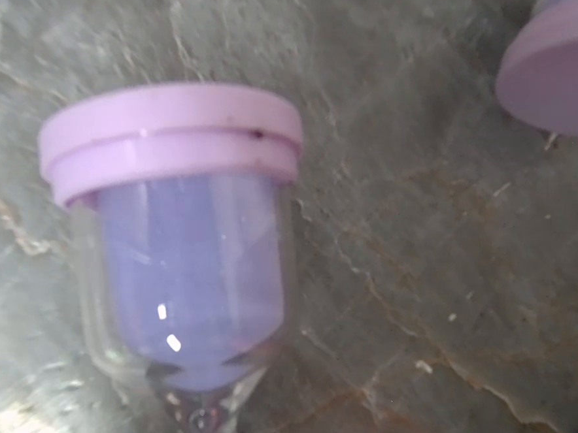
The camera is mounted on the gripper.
Given the spot at (6, 85) and the spot at (202, 108), return the one closer to the camera. Use a full sentence.
Of the spot at (6, 85) and the spot at (202, 108), nearest the camera position is the spot at (202, 108).

I want to know how far the spot at (544, 32) is from the camera. Use a full sentence.
The distance between the lens and the spot at (544, 32) is 100 millimeters.

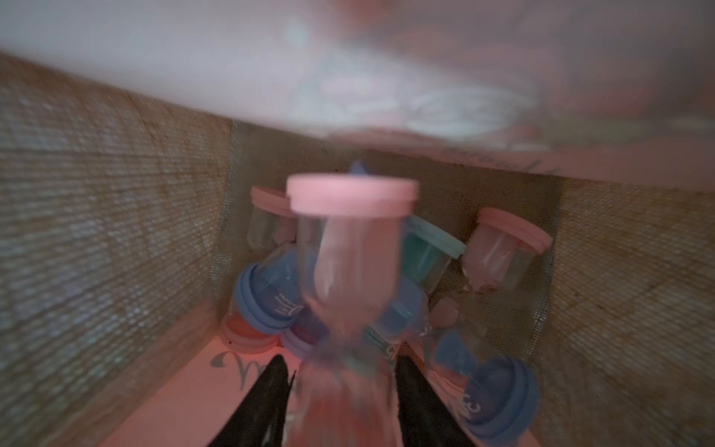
Given the spot at (419, 378) and the spot at (509, 235), return the one closer to the camera. Use a full sentence.
Of the spot at (419, 378) and the spot at (509, 235), nearest the camera position is the spot at (419, 378).

I want to know how far the spot at (398, 420) is from the camera. Use a full sentence.
The distance between the lens and the spot at (398, 420) is 84 millimeters.

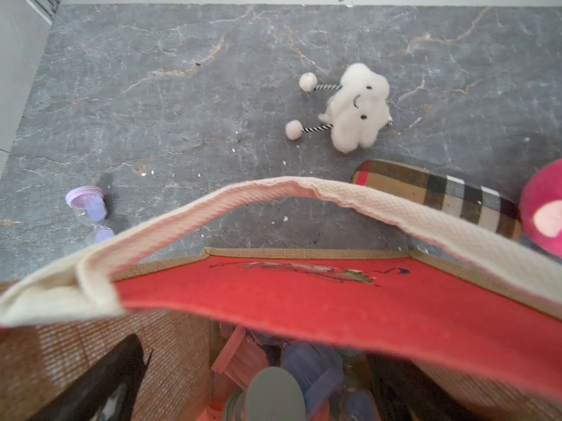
Given the spot at (494, 222) and the spot at (293, 140), return the one closer to the camera. Use a full sentence.
Of the spot at (494, 222) and the spot at (293, 140), nearest the camera position is the spot at (494, 222).

I want to know how far the spot at (184, 160) is from the camera. Use a full sentence.
The distance between the lens and the spot at (184, 160) is 320 millimeters.

